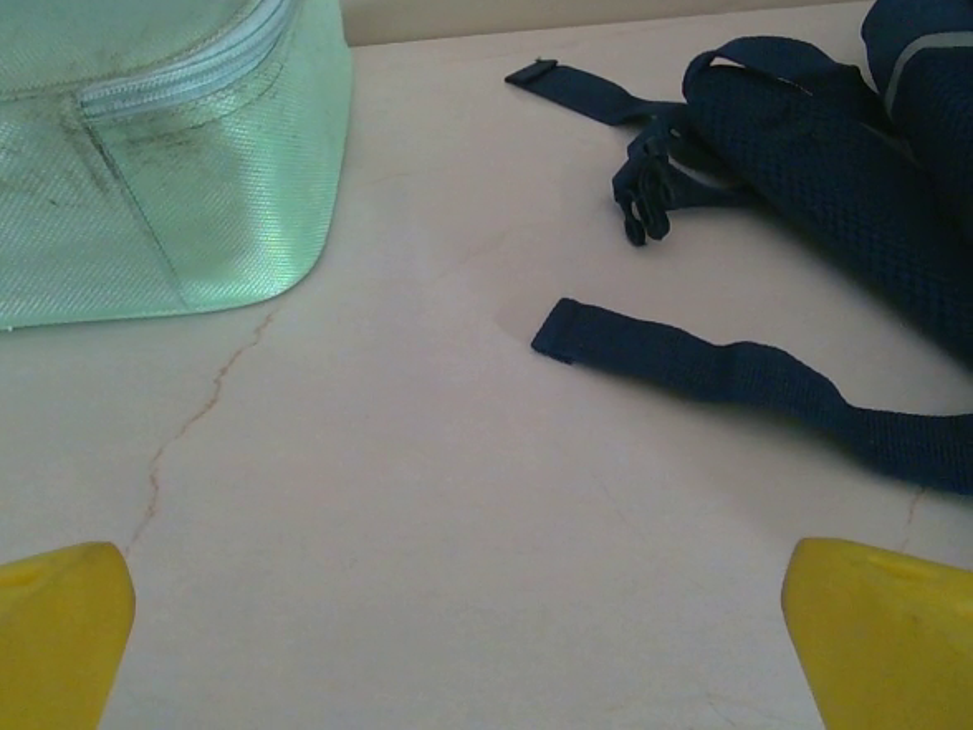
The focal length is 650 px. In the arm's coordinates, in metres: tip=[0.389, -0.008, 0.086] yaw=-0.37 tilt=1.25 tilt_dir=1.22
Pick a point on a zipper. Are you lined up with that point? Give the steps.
Zipper: pixel (242, 48)
Going straight down, the gripper lands at: (480, 712)
Error right in the image ≈ -0.061 m
Error up in the image ≈ 0.151 m
Image right, in the arm's axes = (cos(yaw), sin(yaw)) = (cos(-0.37), sin(-0.37)) = (0.932, -0.362)
Image up, in the arm's axes = (-sin(yaw), cos(yaw)) = (0.362, 0.932)
Move = error right * image right + error up * image up = -0.061 * (0.932, -0.362) + 0.151 * (0.362, 0.932) = (-0.002, 0.163) m
Goal = tip + move = (0.389, -0.008) + (-0.002, 0.163) = (0.387, 0.155) m
Distance to move = sqrt((-0.002)^2 + 0.163^2) = 0.163 m
Lined up (within 0.02 m)? 0.163 >= 0.02, so no
